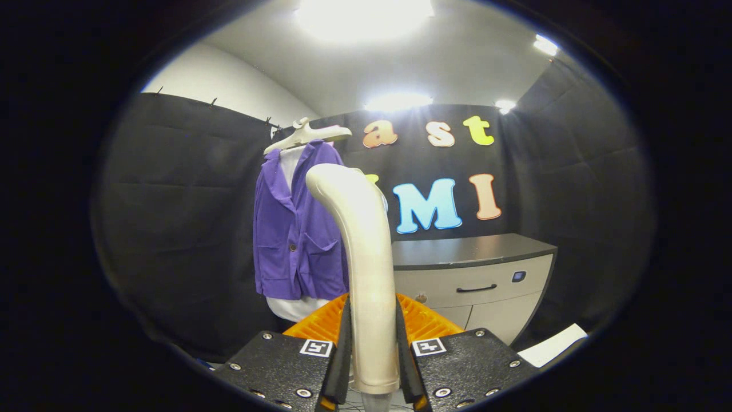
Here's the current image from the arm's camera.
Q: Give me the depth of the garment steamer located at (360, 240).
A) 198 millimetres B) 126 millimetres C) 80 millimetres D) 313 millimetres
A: B)
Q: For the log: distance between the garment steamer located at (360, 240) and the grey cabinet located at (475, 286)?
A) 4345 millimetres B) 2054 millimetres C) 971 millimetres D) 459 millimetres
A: D)
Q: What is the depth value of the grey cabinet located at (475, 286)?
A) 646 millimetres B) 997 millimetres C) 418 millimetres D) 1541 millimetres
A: C)
